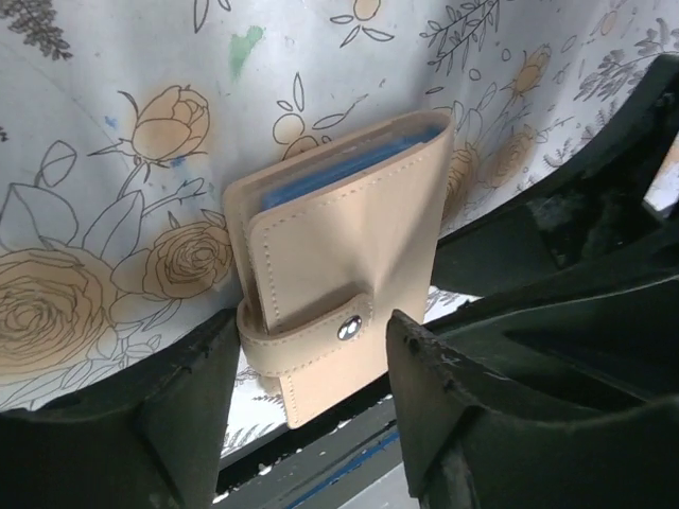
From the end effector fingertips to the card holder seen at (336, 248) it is 0.029 m.
